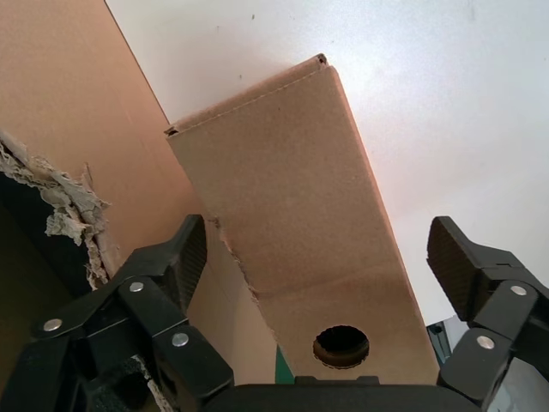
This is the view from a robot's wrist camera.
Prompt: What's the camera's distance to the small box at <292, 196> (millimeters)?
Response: I'd estimate 112 millimeters.

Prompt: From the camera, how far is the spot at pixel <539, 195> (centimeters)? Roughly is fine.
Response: Roughly 36 centimeters from the viewpoint.

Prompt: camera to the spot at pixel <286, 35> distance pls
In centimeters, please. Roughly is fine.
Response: Maybe 30 centimeters.

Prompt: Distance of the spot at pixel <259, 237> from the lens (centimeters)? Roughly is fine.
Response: Roughly 12 centimeters.

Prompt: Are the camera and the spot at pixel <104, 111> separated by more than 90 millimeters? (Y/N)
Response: Y

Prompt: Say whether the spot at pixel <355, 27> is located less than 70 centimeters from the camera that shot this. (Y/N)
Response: Y

